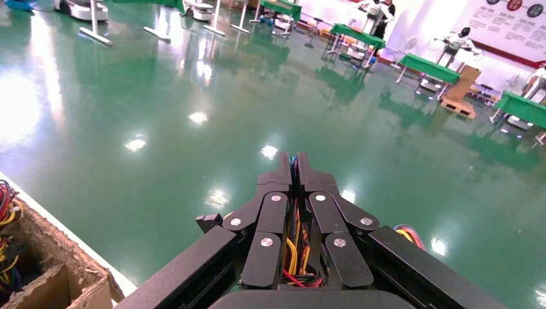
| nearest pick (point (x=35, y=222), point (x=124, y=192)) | point (x=35, y=222) |
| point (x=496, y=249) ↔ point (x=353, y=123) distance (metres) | 1.9 |
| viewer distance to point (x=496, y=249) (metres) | 2.2 |
